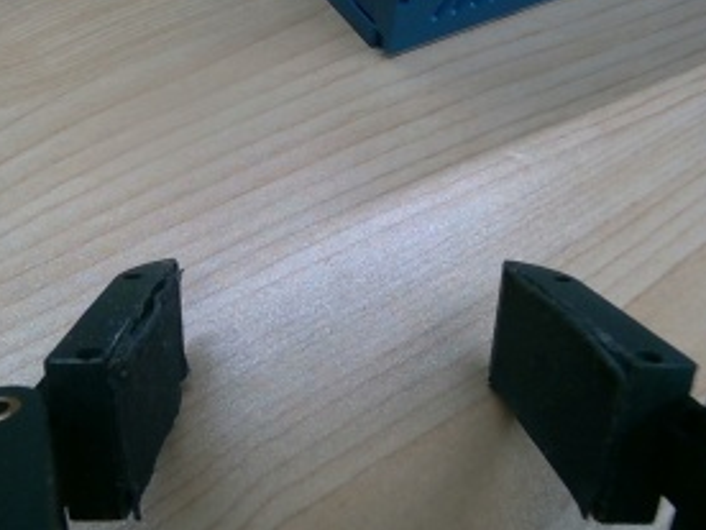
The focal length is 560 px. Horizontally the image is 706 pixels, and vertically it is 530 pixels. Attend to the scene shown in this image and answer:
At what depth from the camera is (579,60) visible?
0.527 ft

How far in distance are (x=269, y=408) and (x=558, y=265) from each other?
6.8cm

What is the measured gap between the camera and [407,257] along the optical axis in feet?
0.40

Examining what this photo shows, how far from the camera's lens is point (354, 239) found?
4.81 inches

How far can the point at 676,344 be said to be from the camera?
11.8cm

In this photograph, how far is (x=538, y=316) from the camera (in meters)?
0.08

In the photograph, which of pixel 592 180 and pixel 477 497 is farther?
pixel 592 180

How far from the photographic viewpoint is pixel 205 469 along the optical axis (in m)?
0.09

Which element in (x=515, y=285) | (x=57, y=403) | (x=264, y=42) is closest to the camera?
(x=57, y=403)

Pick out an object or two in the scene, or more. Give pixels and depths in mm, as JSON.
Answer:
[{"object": "rack", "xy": [456, 1], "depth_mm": 150}]

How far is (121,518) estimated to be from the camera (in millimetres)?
65

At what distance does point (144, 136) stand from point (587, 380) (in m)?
0.11

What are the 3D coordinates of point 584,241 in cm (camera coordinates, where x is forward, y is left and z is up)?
(12.8, -5.0, 0.5)

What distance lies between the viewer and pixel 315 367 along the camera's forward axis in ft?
0.35

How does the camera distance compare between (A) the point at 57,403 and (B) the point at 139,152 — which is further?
(B) the point at 139,152

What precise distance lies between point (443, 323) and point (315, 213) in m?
0.04

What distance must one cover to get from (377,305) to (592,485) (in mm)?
53

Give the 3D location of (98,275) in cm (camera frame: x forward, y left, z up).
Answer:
(11.1, 5.4, -0.2)
